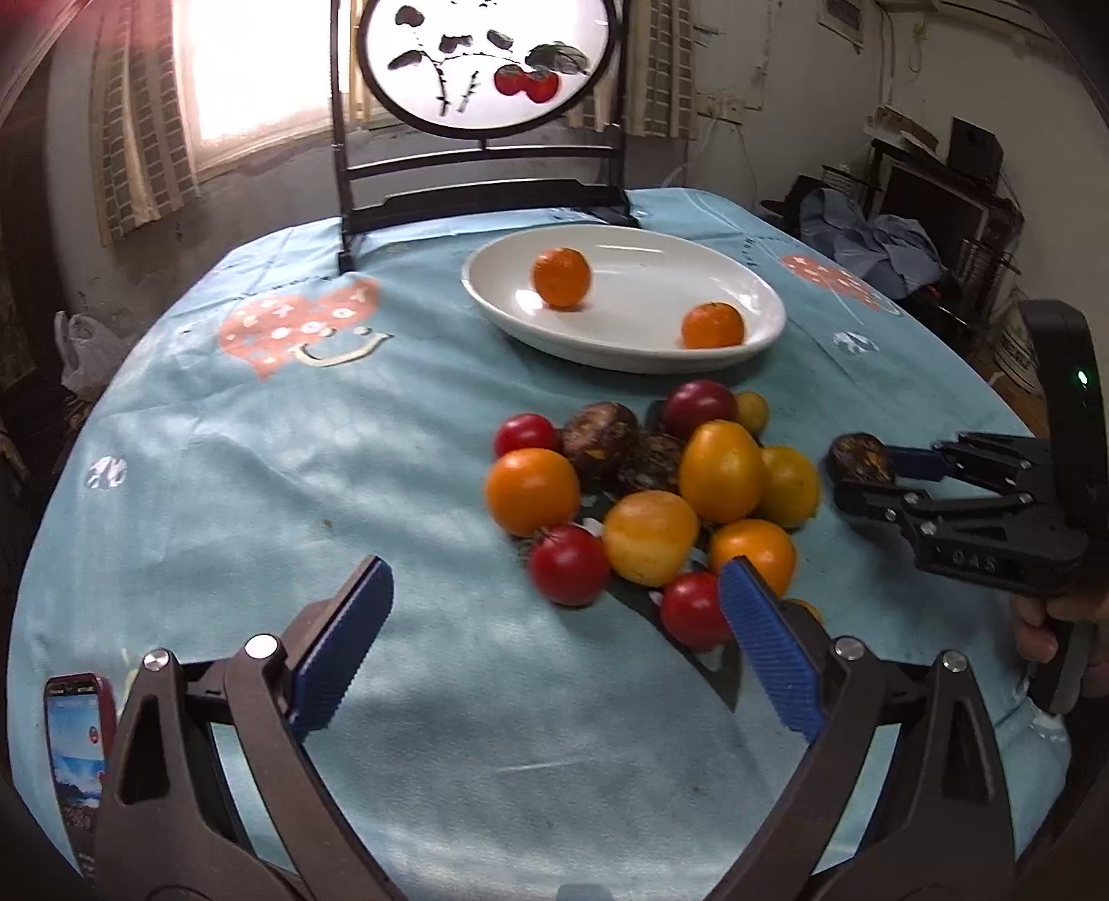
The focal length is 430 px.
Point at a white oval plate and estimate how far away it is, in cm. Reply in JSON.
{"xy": [649, 276], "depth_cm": 38.0}
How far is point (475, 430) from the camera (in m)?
0.23
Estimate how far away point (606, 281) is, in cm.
36.1
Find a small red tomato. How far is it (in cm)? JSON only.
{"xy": [568, 564], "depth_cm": 14.9}
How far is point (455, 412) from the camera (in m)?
0.23
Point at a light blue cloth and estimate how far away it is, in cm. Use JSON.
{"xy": [513, 746], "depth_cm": 11.8}
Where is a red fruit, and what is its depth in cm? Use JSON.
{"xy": [529, 430], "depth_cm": 19.6}
